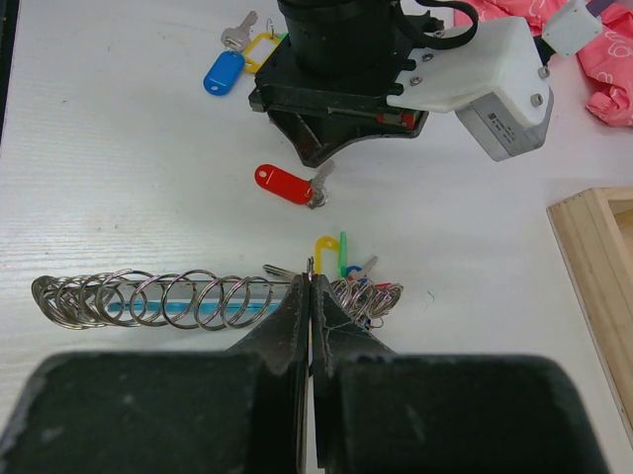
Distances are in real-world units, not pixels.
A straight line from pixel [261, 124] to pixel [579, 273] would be three hundred thirty-four millimetres long.
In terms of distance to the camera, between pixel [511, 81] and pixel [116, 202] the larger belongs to pixel [116, 202].
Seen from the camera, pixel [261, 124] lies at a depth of three hundred twenty millimetres.
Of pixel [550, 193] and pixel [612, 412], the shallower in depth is pixel [612, 412].
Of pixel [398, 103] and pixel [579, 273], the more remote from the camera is pixel [579, 273].
